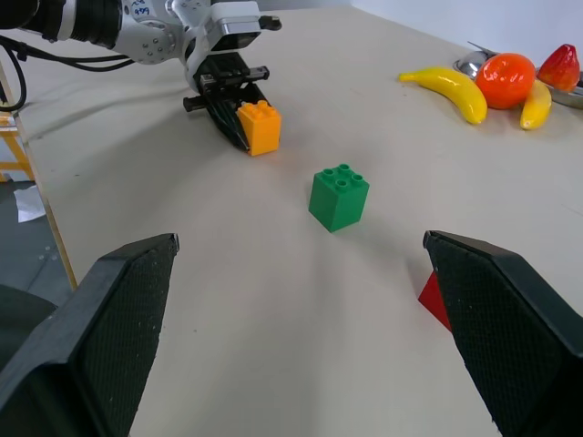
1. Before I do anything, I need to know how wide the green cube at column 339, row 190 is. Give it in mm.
Just about 43 mm.
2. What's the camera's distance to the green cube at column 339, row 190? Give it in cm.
26.7 cm, roughly.
